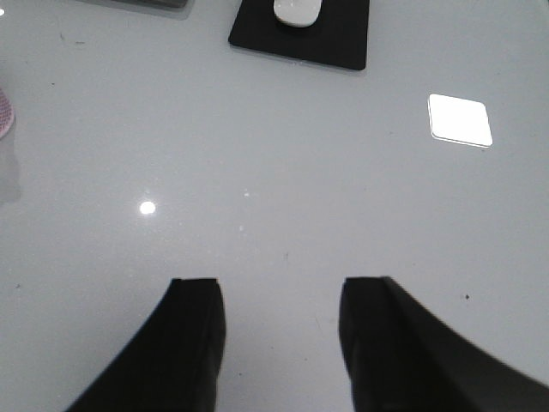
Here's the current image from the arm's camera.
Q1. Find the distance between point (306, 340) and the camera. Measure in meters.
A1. 0.312 m

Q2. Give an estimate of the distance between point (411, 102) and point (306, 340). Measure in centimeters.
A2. 29.5 cm

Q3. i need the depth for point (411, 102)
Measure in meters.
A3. 0.473 m

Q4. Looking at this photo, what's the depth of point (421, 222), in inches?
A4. 15.1 in

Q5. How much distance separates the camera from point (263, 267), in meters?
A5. 0.340 m

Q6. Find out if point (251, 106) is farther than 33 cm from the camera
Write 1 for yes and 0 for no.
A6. 1

